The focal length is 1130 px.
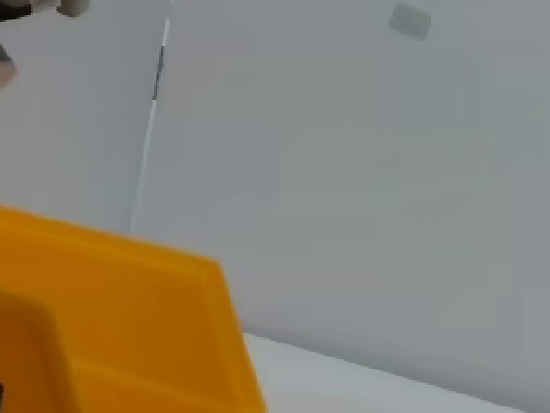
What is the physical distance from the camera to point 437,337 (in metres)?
0.832

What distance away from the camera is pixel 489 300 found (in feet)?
2.687

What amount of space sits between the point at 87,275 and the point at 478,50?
401 millimetres

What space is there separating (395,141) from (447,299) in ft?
0.395

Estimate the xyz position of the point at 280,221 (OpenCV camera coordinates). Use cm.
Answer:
(0.4, 1.1, 86.2)

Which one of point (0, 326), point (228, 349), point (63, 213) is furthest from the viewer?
point (63, 213)

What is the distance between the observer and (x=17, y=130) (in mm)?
734

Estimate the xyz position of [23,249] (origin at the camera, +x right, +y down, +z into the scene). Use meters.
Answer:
(-0.117, 0.020, 0.524)

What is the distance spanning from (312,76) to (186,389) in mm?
396

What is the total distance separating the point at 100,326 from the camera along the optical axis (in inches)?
20.11

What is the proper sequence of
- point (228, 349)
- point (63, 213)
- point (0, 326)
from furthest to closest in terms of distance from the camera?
point (63, 213)
point (228, 349)
point (0, 326)

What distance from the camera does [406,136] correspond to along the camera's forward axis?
828 millimetres

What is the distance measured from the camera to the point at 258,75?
0.859 meters

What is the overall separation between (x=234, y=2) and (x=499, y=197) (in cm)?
24.8

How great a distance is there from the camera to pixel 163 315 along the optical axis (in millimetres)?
501

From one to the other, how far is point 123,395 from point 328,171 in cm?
37.5

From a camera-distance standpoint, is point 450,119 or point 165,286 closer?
point 165,286

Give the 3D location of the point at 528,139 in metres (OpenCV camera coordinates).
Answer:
(0.179, -0.047, 0.803)

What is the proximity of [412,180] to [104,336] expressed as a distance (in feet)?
1.223

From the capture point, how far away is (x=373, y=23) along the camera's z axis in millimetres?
829

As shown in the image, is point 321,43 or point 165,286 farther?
point 321,43

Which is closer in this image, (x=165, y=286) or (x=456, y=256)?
(x=165, y=286)

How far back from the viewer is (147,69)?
2.871ft
